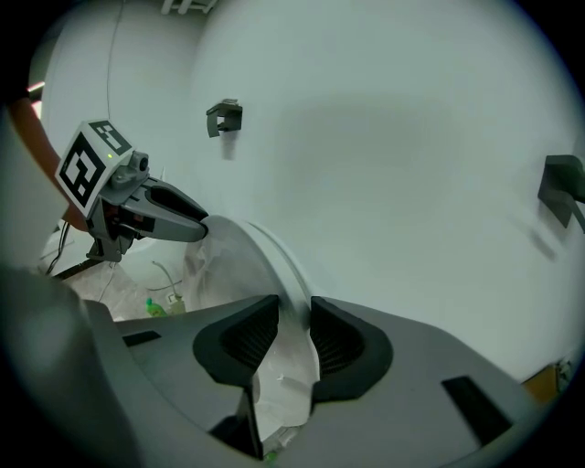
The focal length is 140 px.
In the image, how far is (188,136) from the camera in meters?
0.880

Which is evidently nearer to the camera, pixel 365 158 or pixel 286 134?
pixel 365 158

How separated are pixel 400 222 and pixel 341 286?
10.82 inches

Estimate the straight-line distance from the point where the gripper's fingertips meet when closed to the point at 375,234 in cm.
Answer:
30.3

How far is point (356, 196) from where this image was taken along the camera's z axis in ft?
1.054

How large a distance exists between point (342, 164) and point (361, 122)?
0.371 feet

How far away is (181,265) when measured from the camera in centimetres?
78.5

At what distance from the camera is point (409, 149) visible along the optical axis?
0.214 meters

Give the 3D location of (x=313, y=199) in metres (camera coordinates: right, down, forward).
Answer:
(0.056, -0.092, 0.402)

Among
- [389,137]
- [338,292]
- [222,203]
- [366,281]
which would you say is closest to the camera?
[389,137]

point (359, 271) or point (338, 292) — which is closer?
point (359, 271)

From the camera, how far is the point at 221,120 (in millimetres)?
500

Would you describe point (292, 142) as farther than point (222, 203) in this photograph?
No

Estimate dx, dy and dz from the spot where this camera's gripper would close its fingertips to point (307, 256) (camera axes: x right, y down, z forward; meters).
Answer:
(0.054, 0.038, 0.378)

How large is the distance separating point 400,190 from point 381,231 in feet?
0.350

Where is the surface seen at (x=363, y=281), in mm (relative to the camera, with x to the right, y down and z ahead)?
(207, 151, 378)

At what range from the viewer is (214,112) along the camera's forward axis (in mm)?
422

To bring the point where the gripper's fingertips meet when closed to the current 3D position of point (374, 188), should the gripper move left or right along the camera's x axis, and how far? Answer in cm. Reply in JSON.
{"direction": "right", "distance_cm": 19.3}

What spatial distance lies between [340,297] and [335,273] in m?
0.101

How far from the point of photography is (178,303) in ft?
2.238

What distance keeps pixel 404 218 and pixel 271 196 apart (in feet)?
1.381

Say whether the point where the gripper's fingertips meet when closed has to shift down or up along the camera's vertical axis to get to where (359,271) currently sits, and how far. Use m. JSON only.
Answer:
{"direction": "down", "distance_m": 0.065}

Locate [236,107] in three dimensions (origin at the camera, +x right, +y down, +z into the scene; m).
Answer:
(-0.236, -0.502, 0.430)

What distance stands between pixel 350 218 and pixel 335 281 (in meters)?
0.223

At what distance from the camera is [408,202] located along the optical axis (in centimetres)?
25.2

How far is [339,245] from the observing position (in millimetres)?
394

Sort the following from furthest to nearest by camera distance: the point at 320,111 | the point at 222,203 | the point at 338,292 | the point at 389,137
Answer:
the point at 222,203 > the point at 338,292 > the point at 320,111 > the point at 389,137
